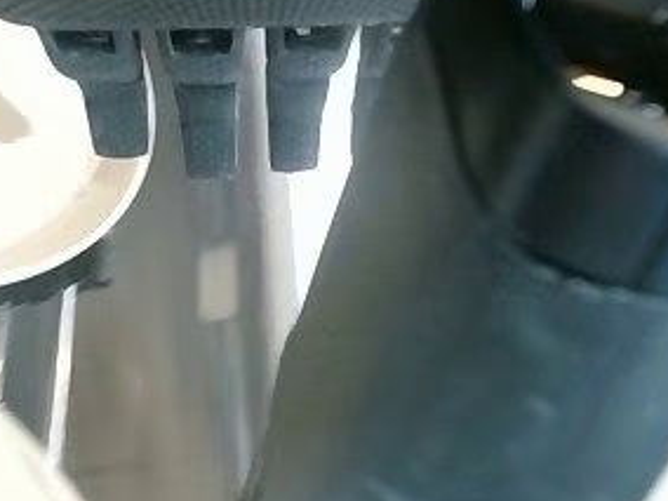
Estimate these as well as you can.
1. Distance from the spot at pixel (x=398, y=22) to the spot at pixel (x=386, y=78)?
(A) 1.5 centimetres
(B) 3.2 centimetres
B
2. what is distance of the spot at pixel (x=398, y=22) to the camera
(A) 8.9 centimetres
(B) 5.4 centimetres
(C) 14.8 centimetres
A
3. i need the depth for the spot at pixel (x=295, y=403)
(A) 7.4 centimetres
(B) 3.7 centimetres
A
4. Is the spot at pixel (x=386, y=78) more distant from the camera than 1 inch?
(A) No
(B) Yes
B
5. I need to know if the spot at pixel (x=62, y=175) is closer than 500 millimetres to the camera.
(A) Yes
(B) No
A
